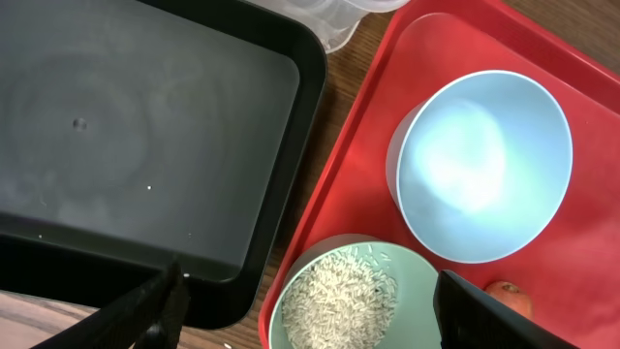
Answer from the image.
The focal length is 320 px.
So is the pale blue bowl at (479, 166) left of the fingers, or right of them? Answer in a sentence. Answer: To grasp the pale blue bowl at (479, 166), the jaws have to slide right.
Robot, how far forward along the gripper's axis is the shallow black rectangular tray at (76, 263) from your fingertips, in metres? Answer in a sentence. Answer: The approach-axis offset between the TCP and the shallow black rectangular tray at (76, 263) is 0.088 m.
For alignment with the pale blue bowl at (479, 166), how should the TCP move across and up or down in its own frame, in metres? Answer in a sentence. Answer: The alignment correction needed for the pale blue bowl at (479, 166) in the gripper's frame is 0.130 m to the right and 0.028 m down.
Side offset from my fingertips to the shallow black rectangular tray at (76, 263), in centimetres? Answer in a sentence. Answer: The horizontal offset in the image from the tool tip to the shallow black rectangular tray at (76, 263) is 15.4 cm to the left.
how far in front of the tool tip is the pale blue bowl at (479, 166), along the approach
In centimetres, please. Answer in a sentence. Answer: The gripper's remaining advance to be level with the pale blue bowl at (479, 166) is 15.0 cm.
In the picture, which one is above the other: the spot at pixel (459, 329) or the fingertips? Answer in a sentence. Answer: In the picture, the fingertips are above the spot at pixel (459, 329).
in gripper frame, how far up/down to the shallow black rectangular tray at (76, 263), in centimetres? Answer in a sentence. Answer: The up/down move of the end effector in its own frame that lines it up with the shallow black rectangular tray at (76, 263) is 7.0 cm down.
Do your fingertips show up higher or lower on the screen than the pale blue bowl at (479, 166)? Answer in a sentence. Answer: In the photo, the fingertips appear lower than the pale blue bowl at (479, 166).
